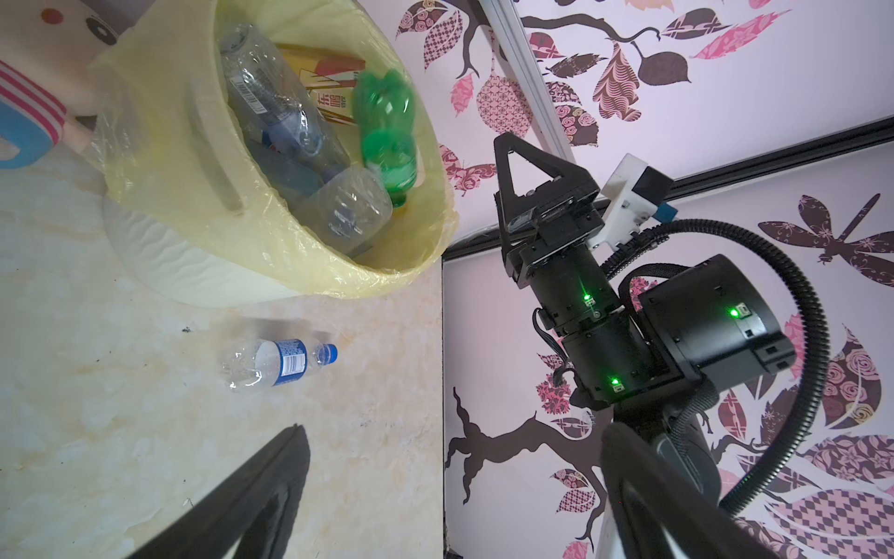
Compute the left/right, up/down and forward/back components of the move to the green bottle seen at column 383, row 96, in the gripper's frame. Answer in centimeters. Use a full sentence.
The TCP reaches the green bottle seen at column 383, row 96 after a tool-frame translation of 6.9 centimeters to the left, 9.0 centimeters up and 31.7 centimeters forward.

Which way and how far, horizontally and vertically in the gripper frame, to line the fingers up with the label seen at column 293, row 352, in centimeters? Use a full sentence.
To center the label seen at column 293, row 352 on the tool axis, the gripper moves 21.8 centimeters to the left and 20.9 centimeters down.

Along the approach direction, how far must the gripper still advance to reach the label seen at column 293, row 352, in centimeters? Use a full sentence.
Depth-wise, along the approach, the label seen at column 293, row 352 lies in front of the fingers by 28.2 centimeters.

